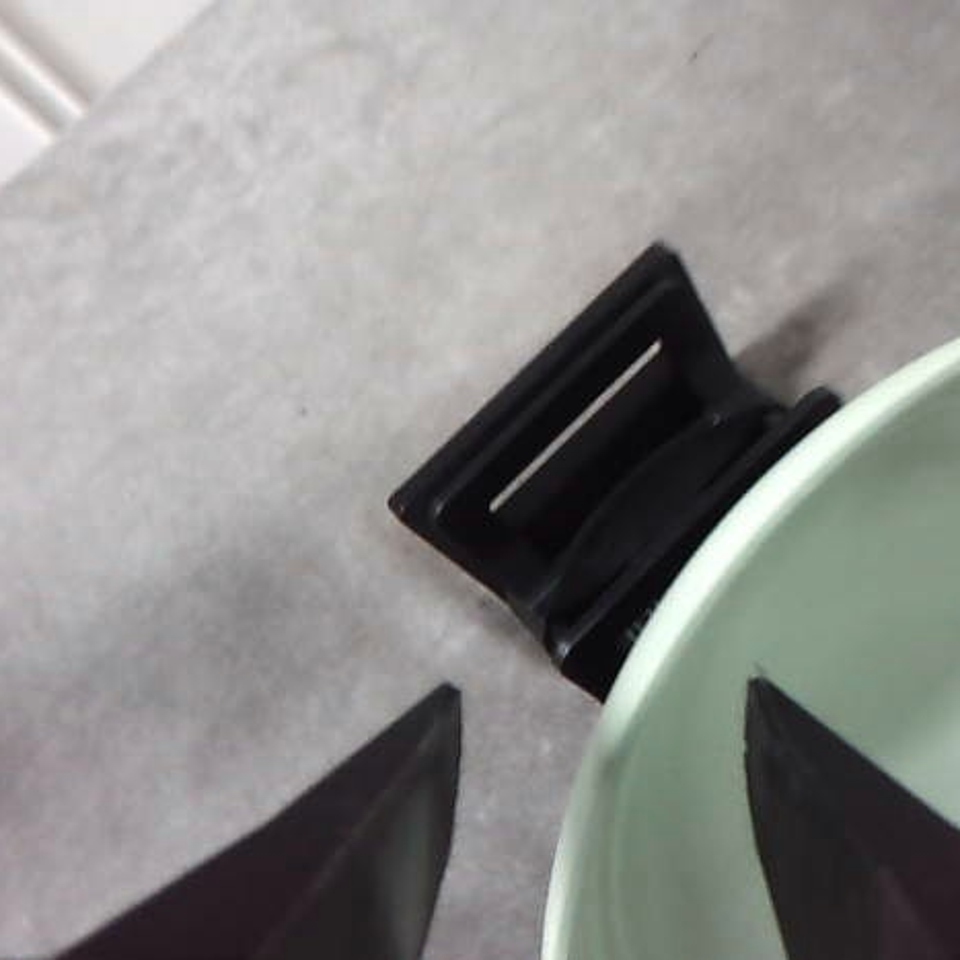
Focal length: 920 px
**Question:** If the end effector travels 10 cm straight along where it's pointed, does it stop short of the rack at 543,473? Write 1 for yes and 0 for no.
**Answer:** 1

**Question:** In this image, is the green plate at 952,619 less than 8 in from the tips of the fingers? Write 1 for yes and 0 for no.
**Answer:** 1

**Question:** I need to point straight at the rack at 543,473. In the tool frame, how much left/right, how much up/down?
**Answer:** Move the gripper 1.8 cm left and 2.8 cm down.

